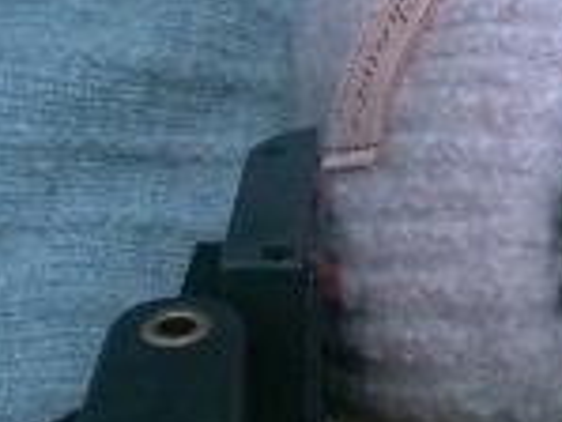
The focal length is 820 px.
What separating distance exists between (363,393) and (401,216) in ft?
0.06

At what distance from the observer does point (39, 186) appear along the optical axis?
122mm

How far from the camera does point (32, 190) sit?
4.78 inches

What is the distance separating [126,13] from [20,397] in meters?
0.06

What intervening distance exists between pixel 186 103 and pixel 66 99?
0.060 ft

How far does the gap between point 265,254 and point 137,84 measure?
6.0 cm

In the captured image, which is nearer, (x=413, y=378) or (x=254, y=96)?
(x=413, y=378)

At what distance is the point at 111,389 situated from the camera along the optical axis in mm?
63

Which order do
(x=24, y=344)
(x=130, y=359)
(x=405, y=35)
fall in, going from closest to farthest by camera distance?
(x=130, y=359) < (x=405, y=35) < (x=24, y=344)

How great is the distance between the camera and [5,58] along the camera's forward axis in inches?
4.87

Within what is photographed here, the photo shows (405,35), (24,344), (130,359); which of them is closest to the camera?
(130,359)

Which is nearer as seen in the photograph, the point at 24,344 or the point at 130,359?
the point at 130,359

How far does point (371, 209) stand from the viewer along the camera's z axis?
86 mm

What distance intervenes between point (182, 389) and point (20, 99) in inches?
2.85

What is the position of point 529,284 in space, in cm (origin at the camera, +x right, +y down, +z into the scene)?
(2.3, 0.7, 7.6)

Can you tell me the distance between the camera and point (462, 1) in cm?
8.9

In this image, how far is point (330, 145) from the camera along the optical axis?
0.09m

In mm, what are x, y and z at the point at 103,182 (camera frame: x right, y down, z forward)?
(-26, -4, 123)

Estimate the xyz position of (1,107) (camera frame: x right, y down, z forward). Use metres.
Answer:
(-0.040, -0.015, 0.120)

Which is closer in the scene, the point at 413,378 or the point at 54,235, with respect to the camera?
the point at 413,378

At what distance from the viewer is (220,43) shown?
0.13 metres

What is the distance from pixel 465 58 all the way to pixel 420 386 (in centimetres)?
3.4

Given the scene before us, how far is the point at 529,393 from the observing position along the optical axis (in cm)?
7.5
